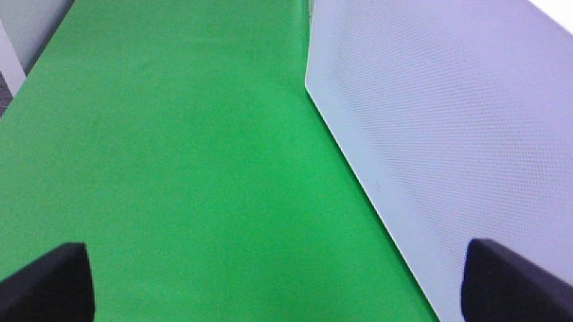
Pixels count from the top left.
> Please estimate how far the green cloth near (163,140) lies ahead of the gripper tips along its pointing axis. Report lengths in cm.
Depth-wise, along the approach, the green cloth near (163,140) lies in front of the fingers by 37.3 centimeters.
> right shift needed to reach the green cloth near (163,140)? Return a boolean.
False
